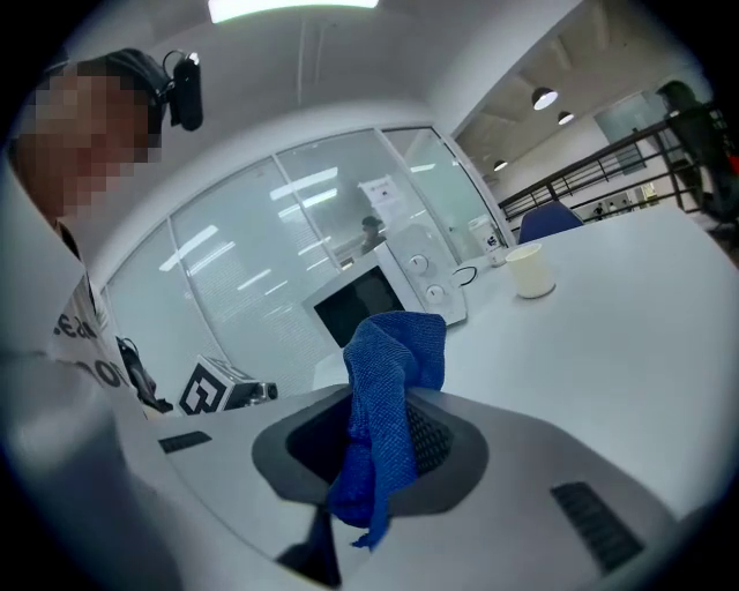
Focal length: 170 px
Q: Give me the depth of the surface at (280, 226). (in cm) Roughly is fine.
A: 117 cm.
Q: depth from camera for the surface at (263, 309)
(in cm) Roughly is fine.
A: 112 cm.
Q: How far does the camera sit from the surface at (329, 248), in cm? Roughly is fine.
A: 126 cm.
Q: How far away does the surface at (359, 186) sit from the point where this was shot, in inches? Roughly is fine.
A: 52 in.
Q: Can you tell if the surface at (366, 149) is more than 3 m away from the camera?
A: Nope.
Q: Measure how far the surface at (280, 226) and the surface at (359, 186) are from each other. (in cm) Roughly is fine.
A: 73 cm.
